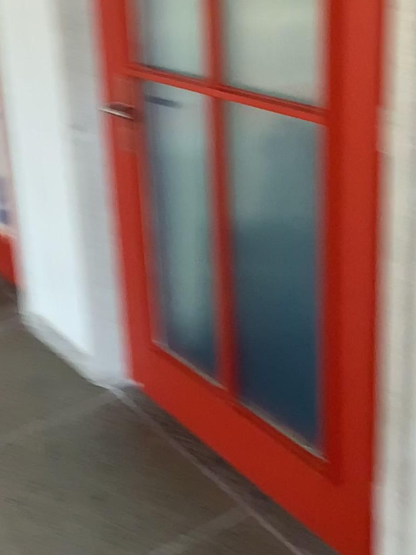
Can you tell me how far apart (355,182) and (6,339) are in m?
1.88

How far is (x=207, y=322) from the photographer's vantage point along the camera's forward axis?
2366 mm

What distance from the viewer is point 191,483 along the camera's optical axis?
2431 millimetres

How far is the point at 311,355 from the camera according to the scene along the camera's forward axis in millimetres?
1976

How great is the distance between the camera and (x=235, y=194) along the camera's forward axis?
6.86 feet

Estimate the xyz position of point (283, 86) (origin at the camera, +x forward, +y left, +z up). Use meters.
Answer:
(1.89, -0.17, 0.42)

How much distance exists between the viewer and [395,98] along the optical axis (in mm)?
1456

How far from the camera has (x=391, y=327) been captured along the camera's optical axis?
5.38ft

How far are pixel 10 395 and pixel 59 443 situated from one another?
12.6 inches

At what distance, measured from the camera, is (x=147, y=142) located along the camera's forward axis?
2.59 m

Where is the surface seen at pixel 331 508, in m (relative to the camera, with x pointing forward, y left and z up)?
(2.08, -0.28, -0.53)

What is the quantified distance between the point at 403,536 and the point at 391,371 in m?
0.37

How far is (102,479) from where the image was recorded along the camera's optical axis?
8.05 feet

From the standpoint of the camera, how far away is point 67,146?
2536 millimetres

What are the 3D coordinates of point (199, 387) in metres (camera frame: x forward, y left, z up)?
(2.46, 0.03, -0.31)
